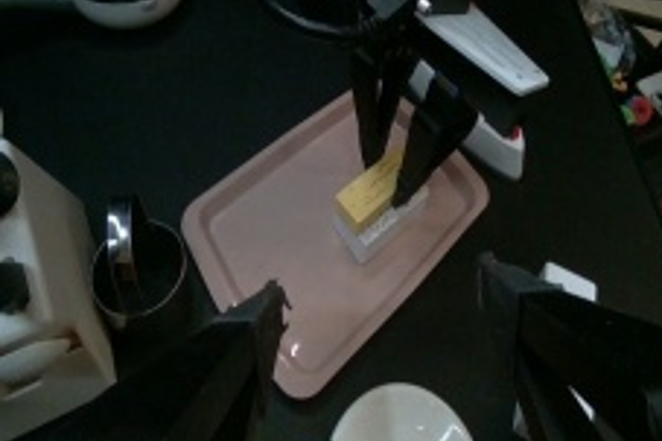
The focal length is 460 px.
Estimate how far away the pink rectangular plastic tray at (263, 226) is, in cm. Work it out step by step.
Actual span: about 17.5 cm
Edge pixels: (255, 155), (403, 303)
Span in the image = sqrt((403 - 255)^2 + (303 - 155)^2) = 209 px
Depth = focal length * actual span / span in the image = 460 * 17.5 / 209 = 38.5 cm
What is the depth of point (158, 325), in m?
0.32
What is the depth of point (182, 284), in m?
0.32
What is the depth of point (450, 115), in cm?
28.8
